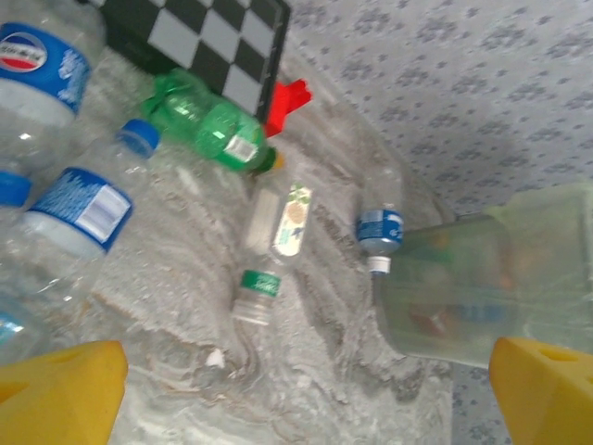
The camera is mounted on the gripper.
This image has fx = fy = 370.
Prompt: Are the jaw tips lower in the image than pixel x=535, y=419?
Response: no

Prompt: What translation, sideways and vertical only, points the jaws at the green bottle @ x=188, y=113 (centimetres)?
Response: left: 10.1 centimeters, up: 2.2 centimeters

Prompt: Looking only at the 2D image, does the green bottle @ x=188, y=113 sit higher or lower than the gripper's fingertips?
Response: higher

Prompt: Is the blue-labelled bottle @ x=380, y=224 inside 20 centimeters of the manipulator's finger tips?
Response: no

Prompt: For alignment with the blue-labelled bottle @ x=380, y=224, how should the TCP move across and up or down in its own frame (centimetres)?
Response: right: 10.9 centimeters, down: 15.7 centimeters

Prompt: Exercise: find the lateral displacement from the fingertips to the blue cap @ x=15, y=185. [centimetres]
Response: left: 18.5 centimeters

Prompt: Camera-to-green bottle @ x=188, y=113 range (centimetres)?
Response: approx. 31.2 centimeters

